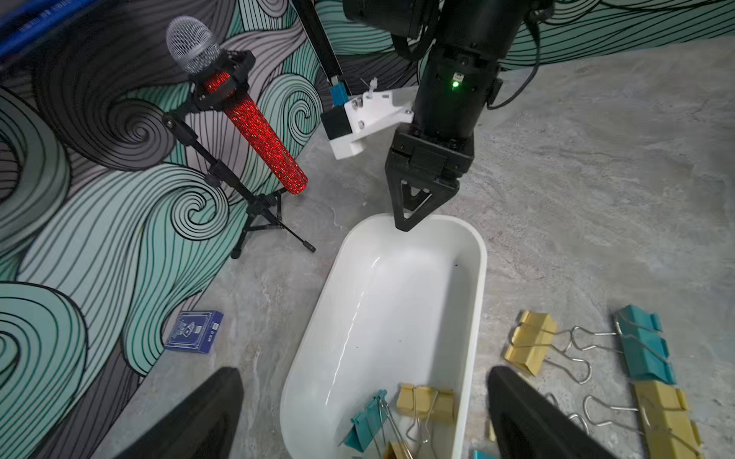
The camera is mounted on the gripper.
If I draw an arrow from the gripper to the yellow binder clip at <534, 333>, does it point left or right?
Right
If a right-to-left scan line sweeps across the photo, does it pass the gripper after or before the teal clip at <639, 326>?
After
To make more packing room between the gripper and the teal clip at <639, 326>, which direction should the teal clip at <639, 326> be pushed, as seen from the camera, left or right?
Right
